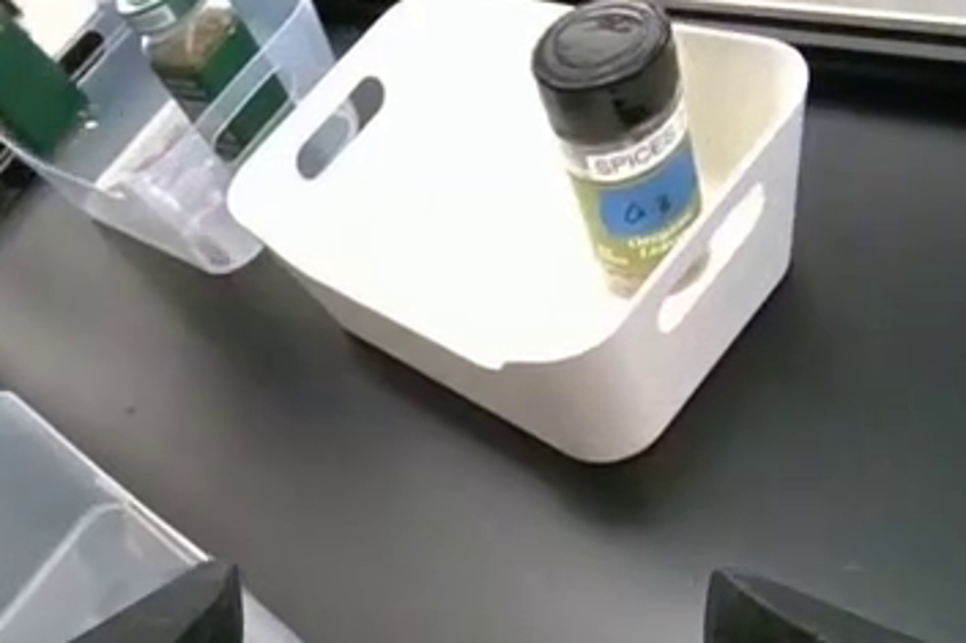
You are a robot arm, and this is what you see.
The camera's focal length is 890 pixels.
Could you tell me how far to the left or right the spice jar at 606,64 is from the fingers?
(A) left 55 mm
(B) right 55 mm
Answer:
(B) right 55 mm
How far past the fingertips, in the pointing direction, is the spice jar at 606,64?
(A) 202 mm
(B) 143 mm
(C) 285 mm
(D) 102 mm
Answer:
(A) 202 mm
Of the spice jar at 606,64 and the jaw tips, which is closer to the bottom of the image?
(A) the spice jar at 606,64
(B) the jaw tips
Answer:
(B) the jaw tips
